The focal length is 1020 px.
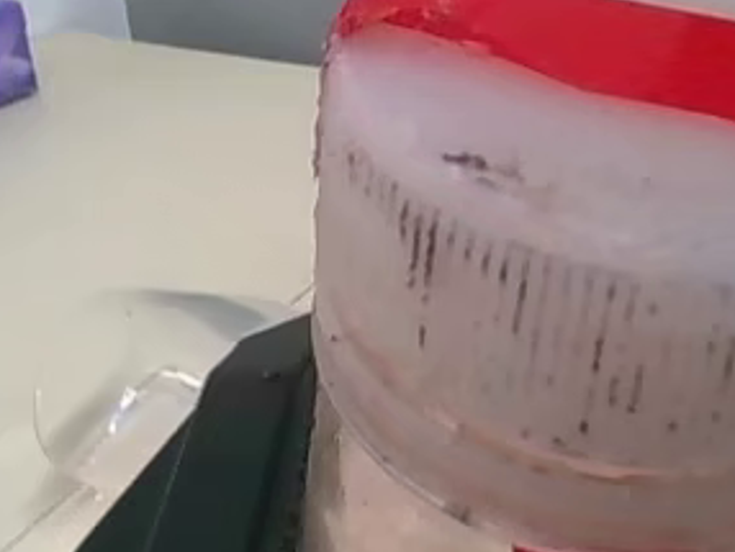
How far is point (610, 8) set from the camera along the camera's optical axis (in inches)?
2.41

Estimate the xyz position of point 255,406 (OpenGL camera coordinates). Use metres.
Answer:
(-0.008, -0.009, -0.073)

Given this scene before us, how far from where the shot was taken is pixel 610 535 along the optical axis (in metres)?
0.059

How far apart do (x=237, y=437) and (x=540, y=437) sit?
0.078 ft

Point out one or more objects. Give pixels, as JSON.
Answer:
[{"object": "wine glass", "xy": [145, 373]}]

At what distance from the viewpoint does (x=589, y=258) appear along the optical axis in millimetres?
49

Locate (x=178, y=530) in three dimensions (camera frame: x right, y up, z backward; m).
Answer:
(-0.012, -0.016, -0.065)

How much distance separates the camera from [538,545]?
6.1 centimetres

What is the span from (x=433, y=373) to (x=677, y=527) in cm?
1.7

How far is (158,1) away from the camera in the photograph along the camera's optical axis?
2.719ft

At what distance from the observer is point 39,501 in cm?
32.0

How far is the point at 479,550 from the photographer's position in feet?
0.203

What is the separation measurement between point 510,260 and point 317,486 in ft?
0.080

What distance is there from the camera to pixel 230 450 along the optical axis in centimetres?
7.0
